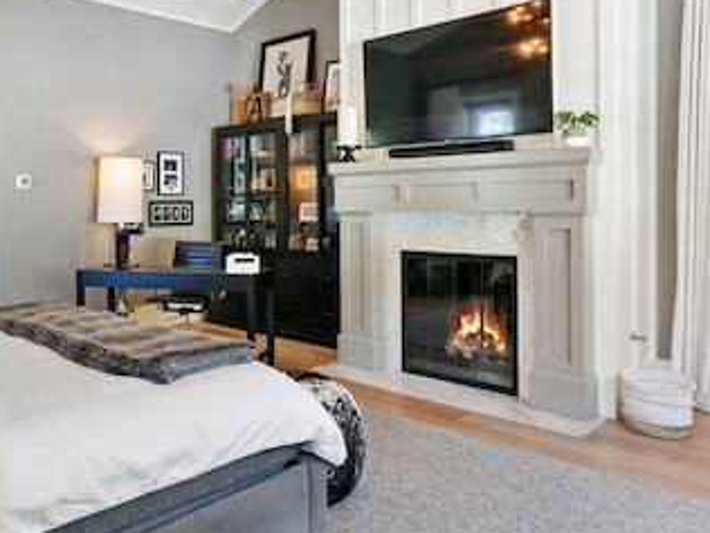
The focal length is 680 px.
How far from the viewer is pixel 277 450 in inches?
85.3

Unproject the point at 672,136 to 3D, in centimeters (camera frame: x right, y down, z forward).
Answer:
(183, -77, 413)

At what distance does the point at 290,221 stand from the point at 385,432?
8.64ft

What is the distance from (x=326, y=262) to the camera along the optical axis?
17.8 feet

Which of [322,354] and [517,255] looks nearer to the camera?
[517,255]

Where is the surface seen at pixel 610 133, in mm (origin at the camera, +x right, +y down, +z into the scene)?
(1345, -721, 3757)

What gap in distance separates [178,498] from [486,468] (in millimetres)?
1670

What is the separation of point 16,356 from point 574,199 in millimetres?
2777

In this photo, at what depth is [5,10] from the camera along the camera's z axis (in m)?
4.75

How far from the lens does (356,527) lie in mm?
2598

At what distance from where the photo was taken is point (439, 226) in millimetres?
4452

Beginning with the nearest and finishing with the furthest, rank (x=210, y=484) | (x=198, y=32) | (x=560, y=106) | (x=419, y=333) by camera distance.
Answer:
(x=210, y=484) → (x=560, y=106) → (x=419, y=333) → (x=198, y=32)

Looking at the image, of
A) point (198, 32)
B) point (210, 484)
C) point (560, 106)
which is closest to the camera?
point (210, 484)

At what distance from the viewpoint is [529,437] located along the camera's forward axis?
3614 mm

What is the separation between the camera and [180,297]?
5540mm

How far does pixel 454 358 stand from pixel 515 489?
160cm

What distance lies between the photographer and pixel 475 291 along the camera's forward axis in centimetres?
440

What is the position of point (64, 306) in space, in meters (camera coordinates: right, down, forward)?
(-1.32, 0.18, 3.00)

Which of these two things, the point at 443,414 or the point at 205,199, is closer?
the point at 443,414

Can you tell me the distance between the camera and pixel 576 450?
3451 mm

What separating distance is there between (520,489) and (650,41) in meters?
2.65

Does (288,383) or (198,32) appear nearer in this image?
(288,383)

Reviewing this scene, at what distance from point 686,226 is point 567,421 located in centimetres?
128
